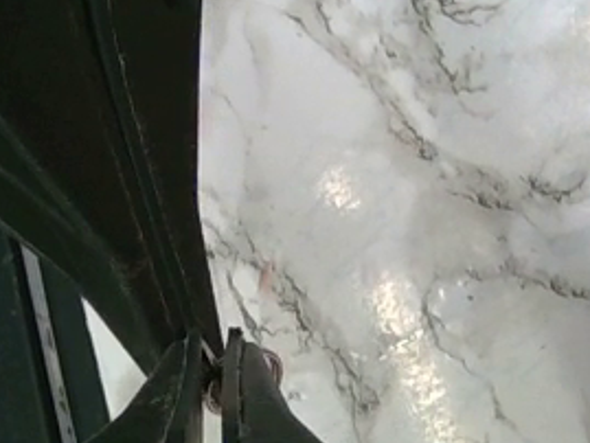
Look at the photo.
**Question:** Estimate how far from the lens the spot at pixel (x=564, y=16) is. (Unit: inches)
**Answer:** 12.4 in

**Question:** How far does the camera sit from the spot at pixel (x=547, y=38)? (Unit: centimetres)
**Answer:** 31.5 cm

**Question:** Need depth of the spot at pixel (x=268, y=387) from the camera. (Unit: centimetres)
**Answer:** 11.8 cm

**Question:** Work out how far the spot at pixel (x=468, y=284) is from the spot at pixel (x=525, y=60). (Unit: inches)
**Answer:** 3.3 in

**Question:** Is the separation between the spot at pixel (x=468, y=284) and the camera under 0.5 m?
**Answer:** Yes

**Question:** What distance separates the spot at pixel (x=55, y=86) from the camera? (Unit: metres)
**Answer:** 0.120 m

